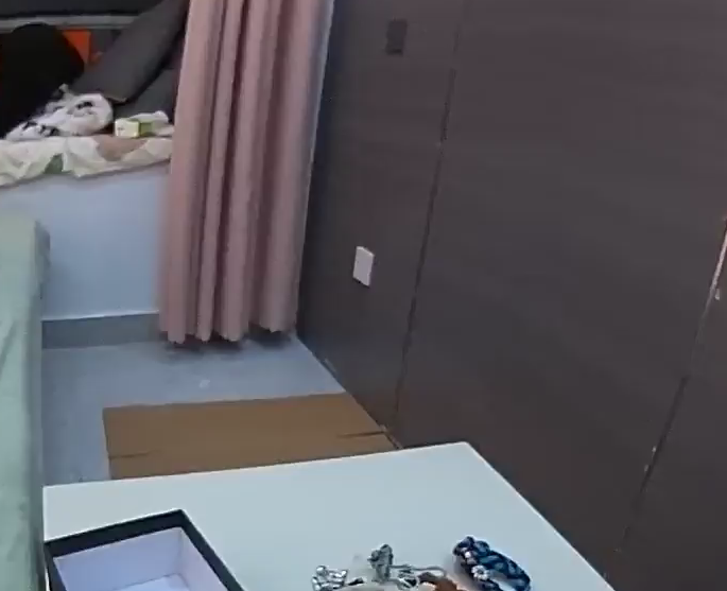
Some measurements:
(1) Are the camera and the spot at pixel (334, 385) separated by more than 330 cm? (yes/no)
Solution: No.
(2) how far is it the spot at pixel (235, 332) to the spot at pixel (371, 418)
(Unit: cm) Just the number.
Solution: 53.3
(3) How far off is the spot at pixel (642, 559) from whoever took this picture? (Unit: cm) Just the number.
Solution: 86.1
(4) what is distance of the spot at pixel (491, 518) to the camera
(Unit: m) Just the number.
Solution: 0.556
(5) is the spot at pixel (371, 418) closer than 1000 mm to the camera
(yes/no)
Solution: No.
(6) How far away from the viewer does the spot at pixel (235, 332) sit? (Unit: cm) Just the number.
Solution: 194.1
